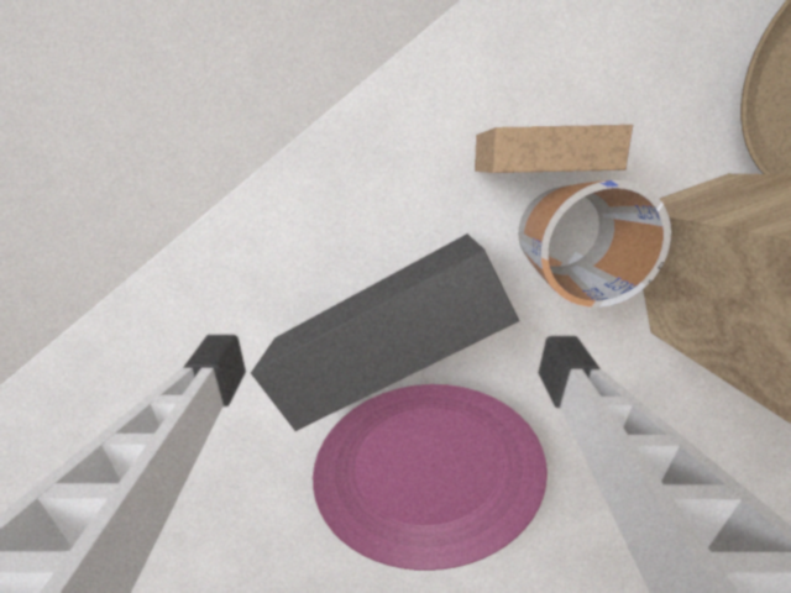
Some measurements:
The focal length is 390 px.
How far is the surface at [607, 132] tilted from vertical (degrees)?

89 deg.

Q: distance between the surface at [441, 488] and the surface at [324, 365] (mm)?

188 mm.

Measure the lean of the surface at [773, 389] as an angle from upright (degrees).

0 deg.

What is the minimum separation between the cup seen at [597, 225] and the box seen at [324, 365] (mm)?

24 mm.

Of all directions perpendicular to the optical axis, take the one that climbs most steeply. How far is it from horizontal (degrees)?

19 deg.

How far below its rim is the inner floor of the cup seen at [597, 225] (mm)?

60 mm.

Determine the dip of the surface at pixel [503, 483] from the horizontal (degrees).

27 deg.

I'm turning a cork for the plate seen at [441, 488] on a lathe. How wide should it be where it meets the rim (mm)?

195 mm.

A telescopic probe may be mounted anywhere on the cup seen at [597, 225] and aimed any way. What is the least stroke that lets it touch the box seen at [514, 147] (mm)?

5 mm.

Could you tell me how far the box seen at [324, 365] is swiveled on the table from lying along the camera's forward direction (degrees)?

62 deg.

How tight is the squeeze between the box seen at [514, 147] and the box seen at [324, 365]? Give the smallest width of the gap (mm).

42 mm.

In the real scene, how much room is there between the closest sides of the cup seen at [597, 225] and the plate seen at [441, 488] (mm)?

99 mm.

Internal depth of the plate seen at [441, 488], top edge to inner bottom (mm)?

18 mm.

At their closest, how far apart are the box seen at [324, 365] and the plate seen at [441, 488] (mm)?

21 mm.

